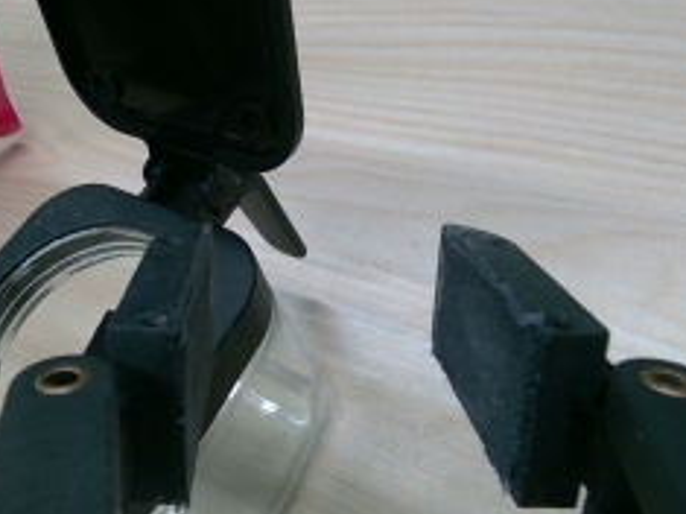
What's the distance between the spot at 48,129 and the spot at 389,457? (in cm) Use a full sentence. Taking depth into account, the spot at 48,129 and the spot at 389,457 are 24.3 cm apart.
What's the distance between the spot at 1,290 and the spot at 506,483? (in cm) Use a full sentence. Taking depth into account, the spot at 1,290 and the spot at 506,483 are 12.6 cm apart.
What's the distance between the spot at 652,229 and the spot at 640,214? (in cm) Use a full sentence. Taking depth into account, the spot at 652,229 and the spot at 640,214 are 0.7 cm apart.
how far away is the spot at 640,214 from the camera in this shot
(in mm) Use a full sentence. Seen from the camera, the spot at 640,214 lies at a depth of 221 mm.
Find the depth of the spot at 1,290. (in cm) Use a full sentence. From the lens, the spot at 1,290 is about 14.9 cm away.
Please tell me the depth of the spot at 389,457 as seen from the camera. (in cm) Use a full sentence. In camera coordinates, the spot at 389,457 has a depth of 19.0 cm.
